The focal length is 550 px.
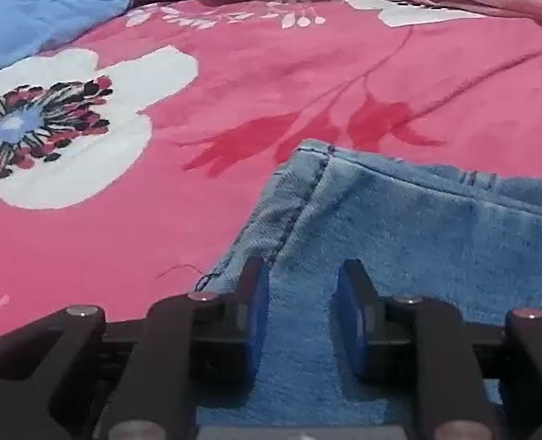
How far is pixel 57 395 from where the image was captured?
0.072 metres

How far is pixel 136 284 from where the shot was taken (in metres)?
0.214

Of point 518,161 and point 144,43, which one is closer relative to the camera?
point 518,161

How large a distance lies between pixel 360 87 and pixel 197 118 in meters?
0.109

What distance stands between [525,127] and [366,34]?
0.593 feet

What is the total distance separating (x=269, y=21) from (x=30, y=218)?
28.6 cm

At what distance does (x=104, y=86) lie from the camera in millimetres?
374

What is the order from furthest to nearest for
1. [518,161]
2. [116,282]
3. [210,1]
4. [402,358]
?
1. [210,1]
2. [518,161]
3. [116,282]
4. [402,358]

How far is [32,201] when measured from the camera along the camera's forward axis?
0.872ft

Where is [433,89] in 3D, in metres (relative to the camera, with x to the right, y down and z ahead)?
(0.105, -0.083, 0.341)

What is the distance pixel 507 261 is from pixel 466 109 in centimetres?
20.1

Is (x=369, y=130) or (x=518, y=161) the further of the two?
(x=369, y=130)

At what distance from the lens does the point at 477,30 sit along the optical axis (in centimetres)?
41.9

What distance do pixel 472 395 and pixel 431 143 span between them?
23.8cm

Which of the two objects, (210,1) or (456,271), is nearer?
(456,271)

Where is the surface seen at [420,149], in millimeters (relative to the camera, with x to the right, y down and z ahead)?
(79, -37, 285)

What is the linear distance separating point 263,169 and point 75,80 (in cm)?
19.5

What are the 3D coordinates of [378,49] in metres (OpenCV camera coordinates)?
(0.081, -0.128, 0.400)

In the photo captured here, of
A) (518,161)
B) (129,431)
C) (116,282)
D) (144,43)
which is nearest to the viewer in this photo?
(129,431)

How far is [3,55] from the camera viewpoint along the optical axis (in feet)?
1.387

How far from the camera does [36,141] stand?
1.044ft

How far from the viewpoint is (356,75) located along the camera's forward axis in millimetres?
364

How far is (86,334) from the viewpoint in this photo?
0.291ft
